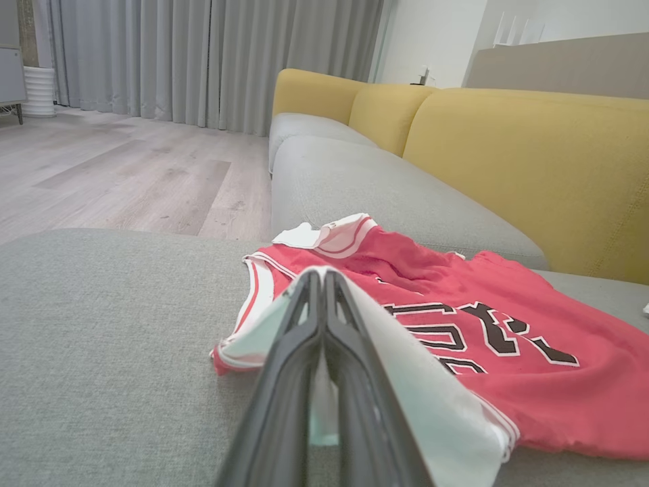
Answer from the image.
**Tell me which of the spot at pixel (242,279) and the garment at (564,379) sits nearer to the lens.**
the garment at (564,379)

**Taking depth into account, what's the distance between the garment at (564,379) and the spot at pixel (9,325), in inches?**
15.6 inches

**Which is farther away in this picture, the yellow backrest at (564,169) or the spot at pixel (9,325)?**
the yellow backrest at (564,169)

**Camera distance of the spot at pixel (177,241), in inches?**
15.0 inches

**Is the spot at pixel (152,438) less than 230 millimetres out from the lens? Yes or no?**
yes

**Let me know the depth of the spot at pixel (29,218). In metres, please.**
1.088 metres

